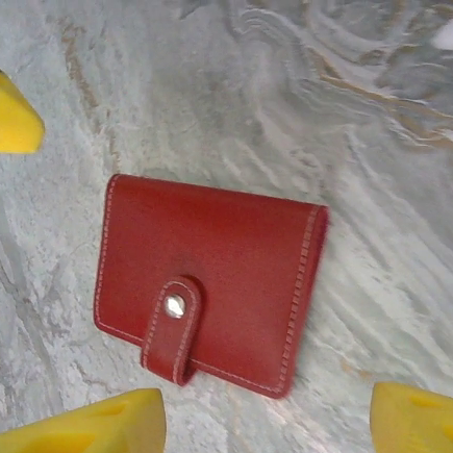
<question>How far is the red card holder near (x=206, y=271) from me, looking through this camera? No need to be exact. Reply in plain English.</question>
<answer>I'd estimate 17 centimetres.</answer>
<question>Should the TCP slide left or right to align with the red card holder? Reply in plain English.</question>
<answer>For the red card holder, it's left.</answer>
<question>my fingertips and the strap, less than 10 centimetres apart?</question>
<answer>Yes.</answer>
